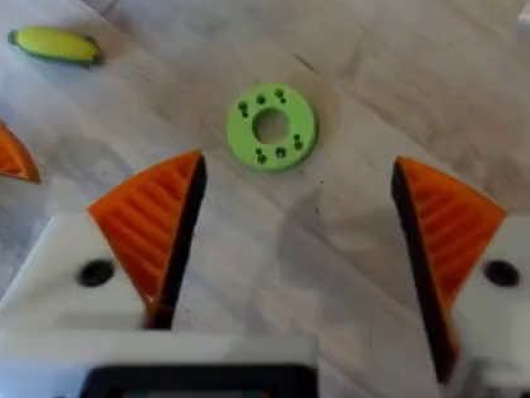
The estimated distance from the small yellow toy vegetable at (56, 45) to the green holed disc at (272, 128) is twenty-four centimetres.
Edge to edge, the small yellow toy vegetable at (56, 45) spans four centimetres.
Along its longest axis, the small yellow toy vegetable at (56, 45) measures ten centimetres.
